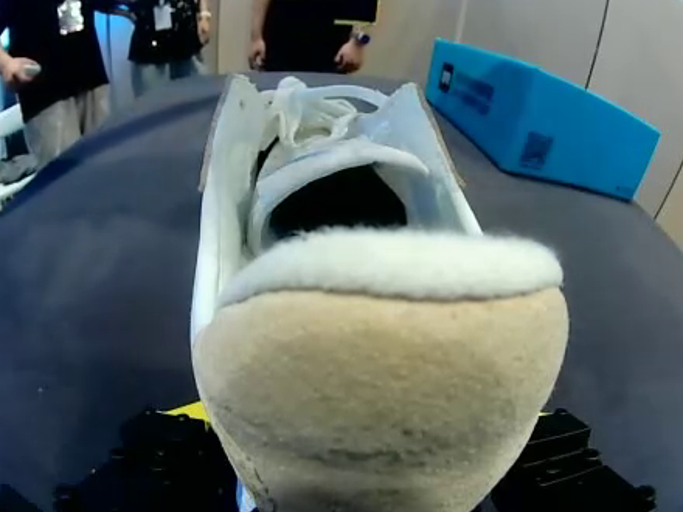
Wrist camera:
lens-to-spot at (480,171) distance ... 35.4 centimetres
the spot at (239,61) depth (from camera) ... 156.6 centimetres
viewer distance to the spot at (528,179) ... 36.1 centimetres
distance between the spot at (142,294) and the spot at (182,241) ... 5.2 centimetres
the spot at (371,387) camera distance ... 4.3 centimetres
